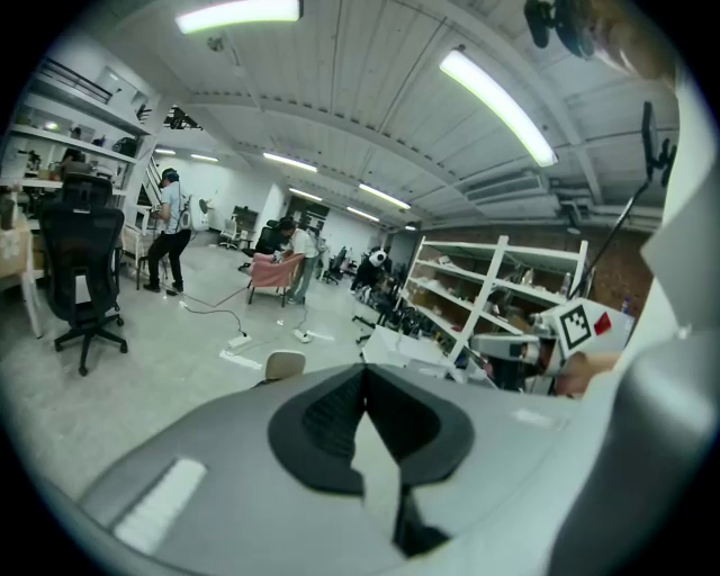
Distance of the spot at pixel (x=365, y=240) from camera < 10 m?
yes
Distance of the ribbed ceiling at pixel (x=361, y=124) from camera < 0.9 m?
no
Distance of the spot at pixel (x=489, y=231) from camera < 7 m?
yes
Distance of the spot at pixel (x=222, y=178) from camera < 2 m?
no
Distance of the spot at pixel (x=316, y=163) from camera < 1.6 m?
no
